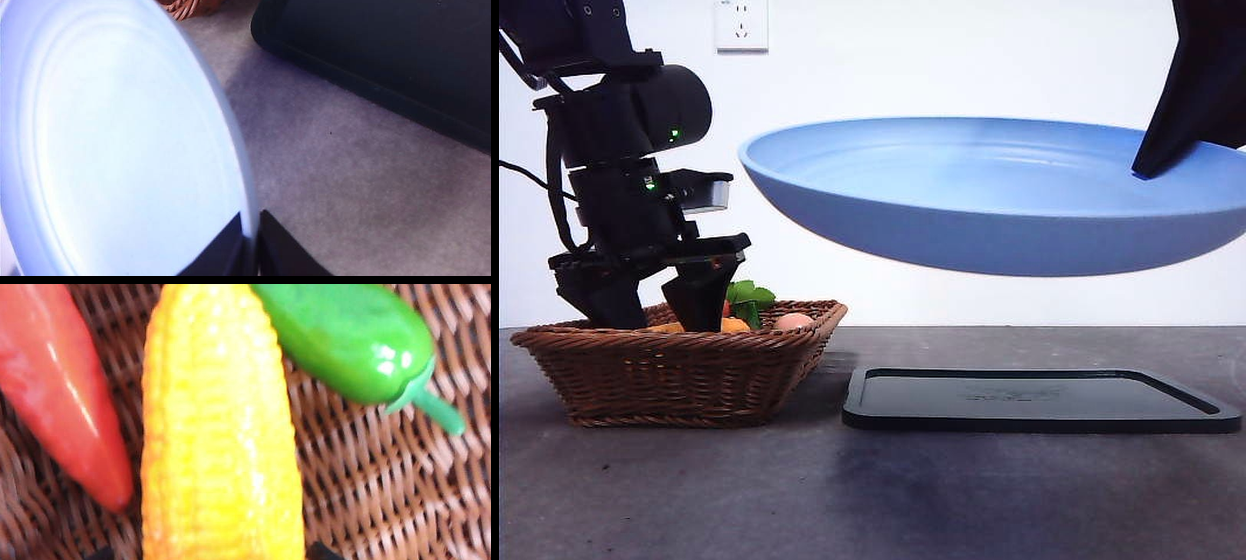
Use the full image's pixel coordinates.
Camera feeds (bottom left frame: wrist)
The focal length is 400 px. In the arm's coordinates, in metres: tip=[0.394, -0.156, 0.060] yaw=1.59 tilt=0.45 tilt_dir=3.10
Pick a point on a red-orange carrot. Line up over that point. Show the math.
Red-orange carrot: at (36, 369)
Going straight down, the gripper lands at: (216, 555)
Offset right in the image ≈ -0.053 m
Offset up in the image ≈ 0.056 m
Image right, in the arm's axes = (cos(yaw), sin(yaw)) = (cos(1.59), sin(1.59)) = (-0.019, 1.000)
Image up, in the arm's axes = (-sin(yaw), cos(yaw)) = (-1.000, -0.019)
Move = offset right × image right + offset up × image up = -0.053 × (-0.019, 1.000) + 0.056 × (-1.000, -0.019) = (-0.055, -0.054) m
Goal = tip + move = (0.394, -0.156) + (-0.055, -0.054) = (0.339, -0.210) m
Distance to move = √((-0.055)² + (-0.054)²) = 0.077 m
Lined up to begin with (within 0.02 m)? 0.077 ≥ 0.02, so no
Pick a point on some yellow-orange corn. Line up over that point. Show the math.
Yellow-orange corn: at (225, 512)
Going straight down, the gripper lands at: (216, 555)
Offset right in the image ≈ 0.001 m
Offset up in the image ≈ 0.014 m
Image right, in the arm's axes = (cos(yaw), sin(yaw)) = (cos(1.59), sin(1.59)) = (-0.019, 1.000)
Image up, in the arm's axes = (-sin(yaw), cos(yaw)) = (-1.000, -0.019)
Move = offset right × image right + offset up × image up = 0.001 × (-0.019, 1.000) + 0.014 × (-1.000, -0.019) = (-0.014, 0.001) m
Goal = tip + move = (0.394, -0.156) + (-0.014, 0.001) = (0.380, -0.155) m
Distance to move = √((-0.014)² + 0.001²) = 0.014 m
Lined up to begin with (within 0.02 m)? 0.014 < 0.02, so yes
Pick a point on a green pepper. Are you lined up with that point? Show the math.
Green pepper: at (339, 325)
Going straight down, the gripper lands at: (216, 555)
Offset right in the image ≈ 0.036 m
Offset up in the image ≈ 0.067 m
Image right, in the arm's axes = (cos(yaw), sin(yaw)) = (cos(1.59), sin(1.59)) = (-0.019, 1.000)
Image up, in the arm's axes = (-sin(yaw), cos(yaw)) = (-1.000, -0.019)
Move = offset right × image right + offset up × image up = 0.036 × (-0.019, 1.000) + 0.067 × (-1.000, -0.019) = (-0.068, 0.035) m
Goal = tip + move = (0.394, -0.156) + (-0.068, 0.035) = (0.326, -0.121) m
Distance to move = √((-0.068)² + 0.035²) = 0.076 m
Lined up (within 0.02 m)? 0.076 ≥ 0.02, so no
